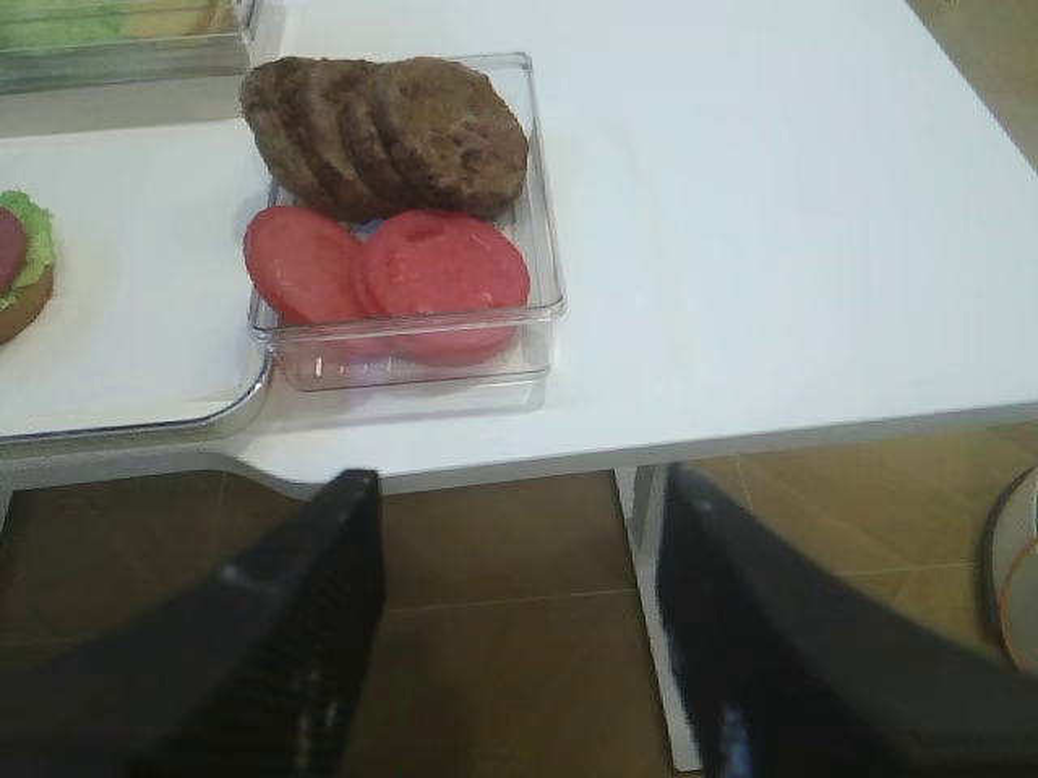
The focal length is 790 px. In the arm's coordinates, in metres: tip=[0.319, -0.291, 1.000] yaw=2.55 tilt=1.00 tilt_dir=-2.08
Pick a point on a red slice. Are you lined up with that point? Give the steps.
Red slice: pixel (12, 234)
Where the gripper would land if it went straight down: (580, 749)
Offset right in the picture ≈ -0.268 m
Offset up in the picture ≈ 0.228 m
Picture right, in the arm's axes = (cos(yaw), sin(yaw)) = (cos(2.55), sin(2.55)) = (-0.830, 0.558)
Picture up, in the arm's axes = (-sin(yaw), cos(yaw)) = (-0.558, -0.830)
Move = offset right × picture right + offset up × picture up = -0.268 × (-0.830, 0.558) + 0.228 × (-0.558, -0.830) = (0.095, -0.339) m
Target = tip + move = (0.319, -0.291) + (0.095, -0.339) = (0.414, -0.630) m
Distance to move = √(0.095² + (-0.339)²) = 0.352 m
Lined up (within 0.02 m)? 0.352 ≥ 0.02, so no
